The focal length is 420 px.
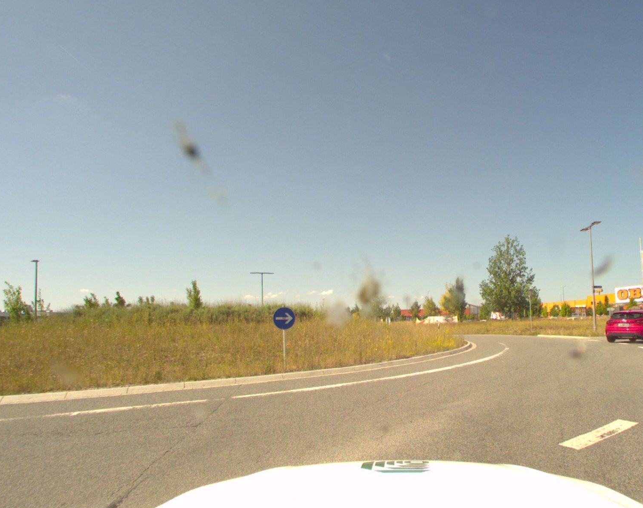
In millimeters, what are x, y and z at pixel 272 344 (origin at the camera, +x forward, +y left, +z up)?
(12549, 1402, -2691)

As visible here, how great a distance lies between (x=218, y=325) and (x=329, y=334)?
3.77 metres

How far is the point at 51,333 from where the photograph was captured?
15.5 metres

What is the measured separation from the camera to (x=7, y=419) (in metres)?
6.99

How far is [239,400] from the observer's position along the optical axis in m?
7.26

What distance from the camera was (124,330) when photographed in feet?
48.9

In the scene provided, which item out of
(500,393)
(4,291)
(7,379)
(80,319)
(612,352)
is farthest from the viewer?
(4,291)

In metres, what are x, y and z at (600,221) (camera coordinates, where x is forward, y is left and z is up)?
(23.20, -16.92, 2.06)

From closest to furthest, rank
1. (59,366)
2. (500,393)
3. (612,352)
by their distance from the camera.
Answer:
(500,393) → (59,366) → (612,352)

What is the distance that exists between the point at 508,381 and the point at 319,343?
23.0 ft

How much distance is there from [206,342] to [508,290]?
4188 centimetres

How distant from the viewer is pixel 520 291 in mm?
46268

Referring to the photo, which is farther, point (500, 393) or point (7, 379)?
point (7, 379)

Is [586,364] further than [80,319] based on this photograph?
No

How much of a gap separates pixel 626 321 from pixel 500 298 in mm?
35321

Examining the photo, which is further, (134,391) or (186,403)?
(134,391)

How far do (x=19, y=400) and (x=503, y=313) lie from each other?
150ft

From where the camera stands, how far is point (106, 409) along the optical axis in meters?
7.09

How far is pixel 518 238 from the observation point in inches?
1850

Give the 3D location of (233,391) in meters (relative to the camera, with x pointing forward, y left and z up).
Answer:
(8.08, 1.65, -2.62)

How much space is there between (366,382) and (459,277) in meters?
50.4

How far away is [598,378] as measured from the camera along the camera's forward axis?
7.33 meters

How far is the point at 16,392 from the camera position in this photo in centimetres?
867
